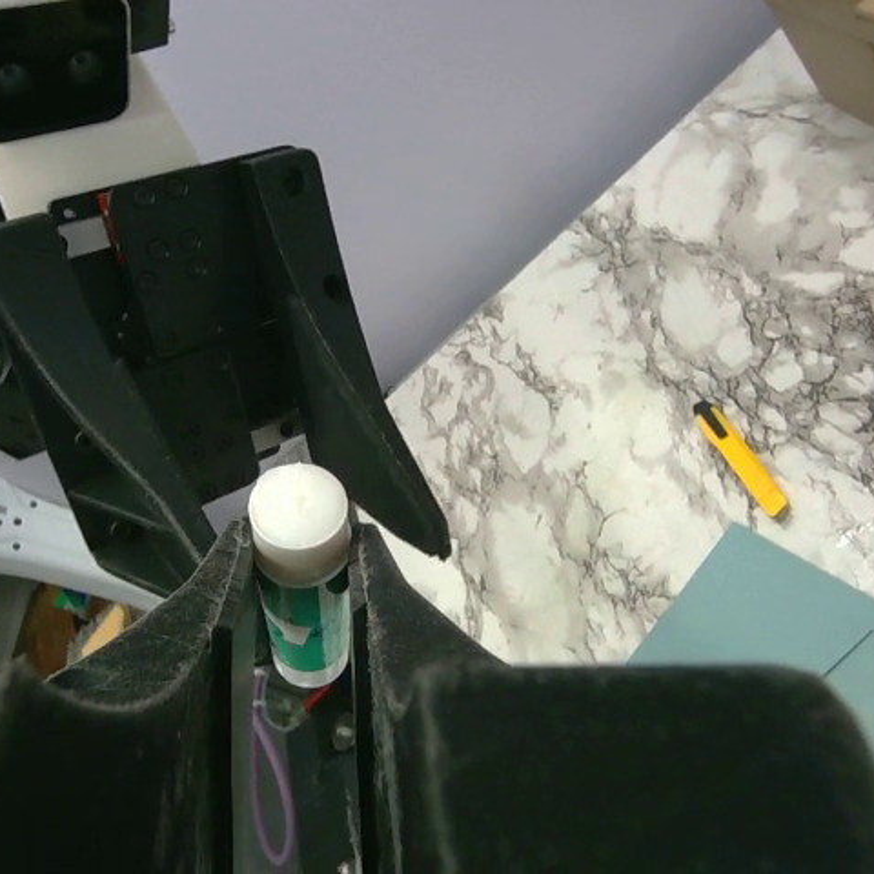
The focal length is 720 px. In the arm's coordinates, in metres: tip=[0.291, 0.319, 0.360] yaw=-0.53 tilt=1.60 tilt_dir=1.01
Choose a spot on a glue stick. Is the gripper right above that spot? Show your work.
Glue stick: at (297, 505)
Spot straight below the gripper: (845, 839)
Offset right in the picture ≈ 0.015 m (measured parallel to the ground, though from here the point appears left of the landing spot)
Offset up in the picture ≈ -0.011 m (measured parallel to the ground, though from here the point appears above the landing spot)
Picture right, in the arm's axes = (cos(yaw), sin(yaw)) = (cos(-0.53), sin(-0.53)) = (0.863, -0.506)
Picture up, in the arm's axes = (-sin(yaw), cos(yaw)) = (0.506, 0.863)
Move = offset right × picture right + offset up × picture up = 0.015 × (0.863, -0.506) + (-0.011) × (0.506, 0.863) = (0.007, -0.017) m
Target = tip + move = (0.291, 0.319) + (0.007, -0.017) = (0.298, 0.302) m
Length of the move = √(0.007² + (-0.017)²) = 0.018 m
Lined up (within 0.02 m)? 0.018 < 0.02, so yes
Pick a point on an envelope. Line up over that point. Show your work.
Envelope: at (756, 605)
Spot straight below the gripper: (845, 839)
Offset right in the picture ≈ 0.007 m (measured parallel to the ground, though from here the point appears left of the landing spot)
Offset up in the picture ≈ 0.119 m
Picture right, in the arm's axes = (cos(yaw), sin(yaw)) = (cos(-0.53), sin(-0.53)) = (0.863, -0.506)
Picture up, in the arm's axes = (-sin(yaw), cos(yaw)) = (0.506, 0.863)
Move = offset right × picture right + offset up × picture up = 0.007 × (0.863, -0.506) + 0.119 × (0.506, 0.863) = (0.066, 0.099) m
Target = tip + move = (0.291, 0.319) + (0.066, 0.099) = (0.357, 0.418) m
Length of the move = √(0.066² + 0.099²) = 0.119 m
Lined up before moving (within 0.02 m)? 0.119 ≥ 0.02, so no
